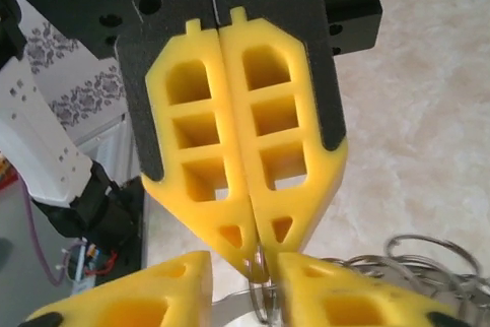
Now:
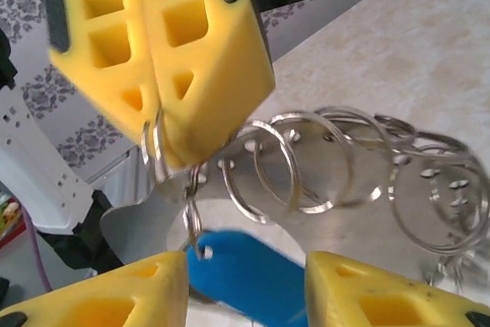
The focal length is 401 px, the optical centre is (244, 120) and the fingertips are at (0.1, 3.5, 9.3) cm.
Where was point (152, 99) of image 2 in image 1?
[251, 238]
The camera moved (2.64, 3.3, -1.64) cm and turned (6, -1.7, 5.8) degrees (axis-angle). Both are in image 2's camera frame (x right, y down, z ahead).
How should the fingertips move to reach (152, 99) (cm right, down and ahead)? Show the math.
Match in image 1: (251, 238)
Lens distortion: small
Corrected for the turn = (251, 238) rotated by (-6, 1.7, -5.8) degrees = (278, 283)
Disparity in y = 283 - 99 = 184 px
Pixels from centre = 283 - 120 = 163 px
Depth = (focal length * move down - pixels from centre * move ahead) / disparity = (401 * 3.3 - 163 * (-1.64)) / 184 = (1323.3 - (-267.32)) / 184 = 1590.62 / 184 = 8.6 cm
Right of the camera = (x - centre x) * depth / focal length = (152 - 244) * 8.6 / 401 = -2.0 cm
Down from the camera = (y - centre y) * depth / focal length = (99 - 120) * 8.6 / 401 = -0.5 cm
From the fingertips = (right, down, depth) - fingertips = (-2.0, -0.5, 8.6) - (0.1, 3.5, 9.3) = (-2.1, -4.0, -0.7) cm
Between the fingers? no
